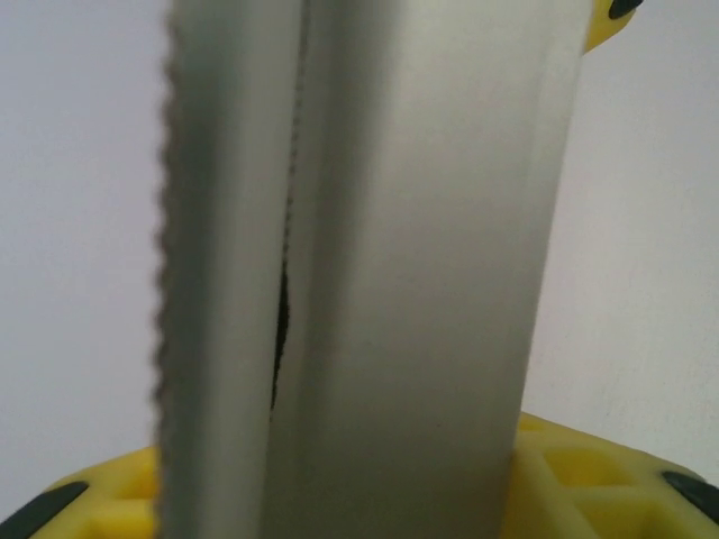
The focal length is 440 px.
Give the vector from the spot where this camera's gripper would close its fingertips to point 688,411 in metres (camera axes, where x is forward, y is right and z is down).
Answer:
(0.088, 0.136, 0.025)

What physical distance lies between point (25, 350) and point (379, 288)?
0.502 meters

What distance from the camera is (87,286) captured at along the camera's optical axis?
0.421 metres

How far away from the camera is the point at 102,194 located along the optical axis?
41.3cm

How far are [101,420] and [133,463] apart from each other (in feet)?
1.433

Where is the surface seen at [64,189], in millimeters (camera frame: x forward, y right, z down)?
(416, -278, -77)

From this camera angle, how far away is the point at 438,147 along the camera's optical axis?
6.0cm

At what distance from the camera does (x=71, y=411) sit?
433mm

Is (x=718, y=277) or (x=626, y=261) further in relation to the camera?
(x=626, y=261)

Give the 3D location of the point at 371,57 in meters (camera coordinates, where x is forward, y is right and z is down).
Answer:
(0.059, 0.002, -0.028)

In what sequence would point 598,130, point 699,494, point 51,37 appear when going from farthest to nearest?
1. point 51,37
2. point 598,130
3. point 699,494

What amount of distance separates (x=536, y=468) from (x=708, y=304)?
180 millimetres

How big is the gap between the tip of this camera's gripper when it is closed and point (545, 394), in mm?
163

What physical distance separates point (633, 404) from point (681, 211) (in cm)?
9.7

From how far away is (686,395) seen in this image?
184 mm

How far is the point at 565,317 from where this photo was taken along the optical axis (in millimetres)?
232

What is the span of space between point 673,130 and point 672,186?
0.034m

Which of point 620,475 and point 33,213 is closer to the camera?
point 620,475

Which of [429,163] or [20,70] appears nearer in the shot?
[429,163]

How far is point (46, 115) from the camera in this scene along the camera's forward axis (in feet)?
1.353

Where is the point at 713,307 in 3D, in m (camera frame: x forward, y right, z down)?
(0.189, 0.155, 0.016)

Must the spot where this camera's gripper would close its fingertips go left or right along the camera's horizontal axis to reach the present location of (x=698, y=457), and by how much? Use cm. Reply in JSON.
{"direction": "right", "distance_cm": 13.5}

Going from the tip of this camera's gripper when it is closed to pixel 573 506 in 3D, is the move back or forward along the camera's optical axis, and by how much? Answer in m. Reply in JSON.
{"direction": "back", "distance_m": 0.036}

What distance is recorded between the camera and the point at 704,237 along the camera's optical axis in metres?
0.201

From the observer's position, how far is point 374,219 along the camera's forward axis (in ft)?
0.200

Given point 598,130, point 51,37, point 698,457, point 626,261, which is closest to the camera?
point 698,457
